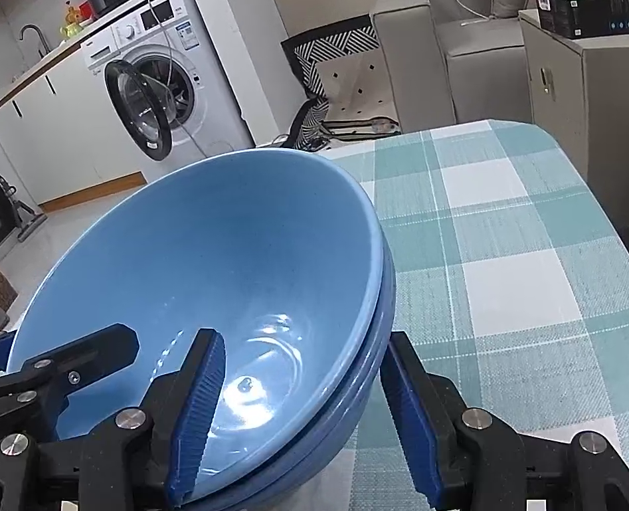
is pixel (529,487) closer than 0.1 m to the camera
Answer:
Yes.
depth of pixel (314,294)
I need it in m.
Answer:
It's about 0.183 m away.
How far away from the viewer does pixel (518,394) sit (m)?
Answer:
Pixel (518,394) sits about 0.206 m away.
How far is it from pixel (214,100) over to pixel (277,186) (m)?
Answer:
Around 1.552 m, point to point.
